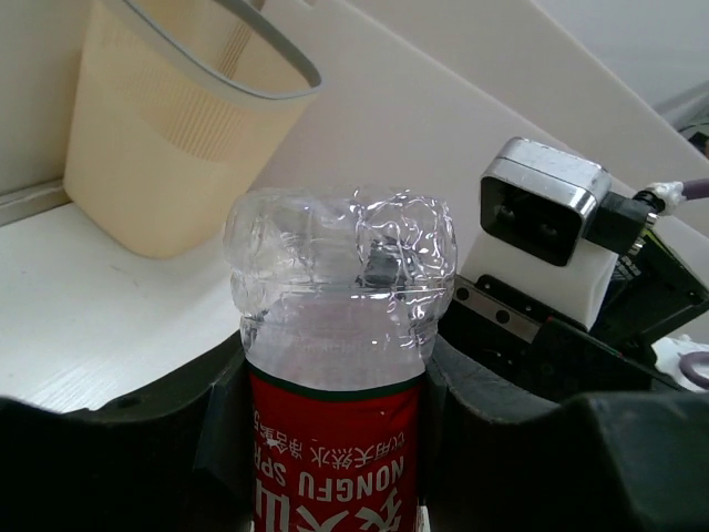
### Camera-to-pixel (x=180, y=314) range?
about 58.5 centimeters

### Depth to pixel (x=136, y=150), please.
about 50.5 centimeters

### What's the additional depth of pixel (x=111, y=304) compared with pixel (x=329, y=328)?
about 44.2 centimeters

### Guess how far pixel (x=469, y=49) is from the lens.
about 69.0 centimeters

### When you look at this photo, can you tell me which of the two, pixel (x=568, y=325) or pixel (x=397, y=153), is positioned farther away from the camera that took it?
pixel (x=397, y=153)

